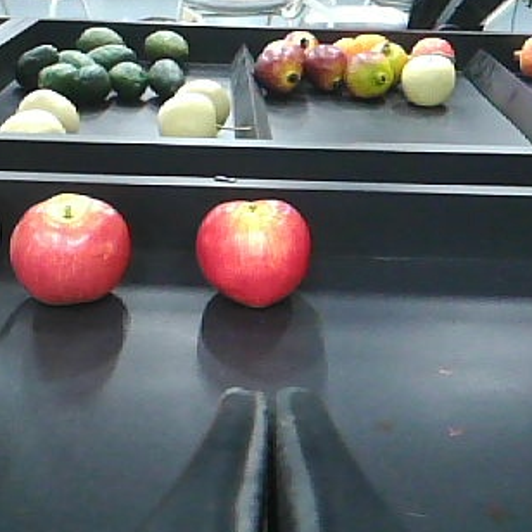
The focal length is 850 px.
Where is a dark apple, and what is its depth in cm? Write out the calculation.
Pixel: (71, 242)
Edges: (11, 249), (130, 249)
Apparent size = 130 - 11 = 119 px
Actual size: about 9.7 cm
Distance = focal length * actual size / apparent size = 850 * 9.7 / 119 = 69.3 cm
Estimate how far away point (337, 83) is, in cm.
141.8
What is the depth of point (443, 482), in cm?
53.3
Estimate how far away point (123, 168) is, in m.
0.925
